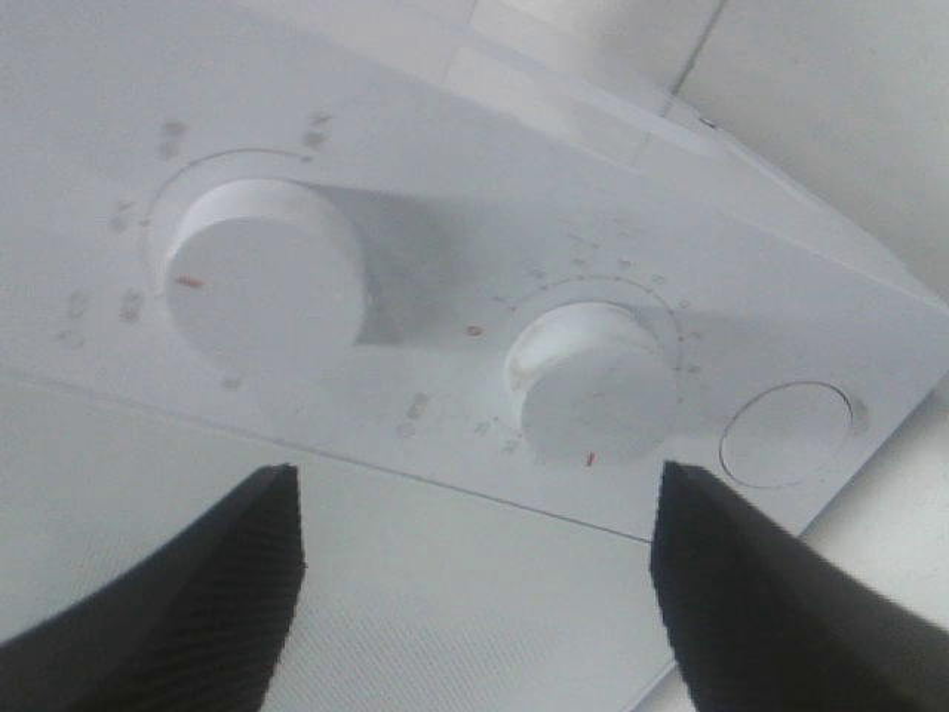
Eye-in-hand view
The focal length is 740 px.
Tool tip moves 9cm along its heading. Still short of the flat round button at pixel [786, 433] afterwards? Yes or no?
No.

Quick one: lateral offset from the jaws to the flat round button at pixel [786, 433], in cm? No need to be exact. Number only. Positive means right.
8

